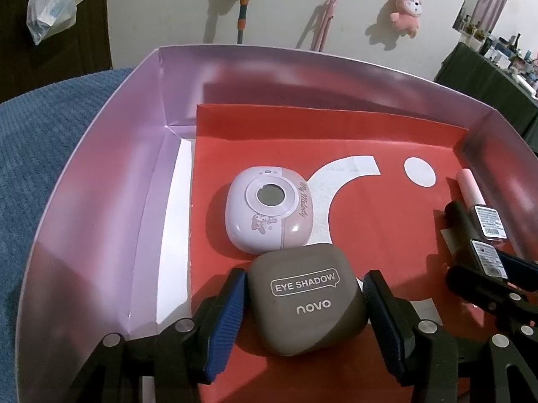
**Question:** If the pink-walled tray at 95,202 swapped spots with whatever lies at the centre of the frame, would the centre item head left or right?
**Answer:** left

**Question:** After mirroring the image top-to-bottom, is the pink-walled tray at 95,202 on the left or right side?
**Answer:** left

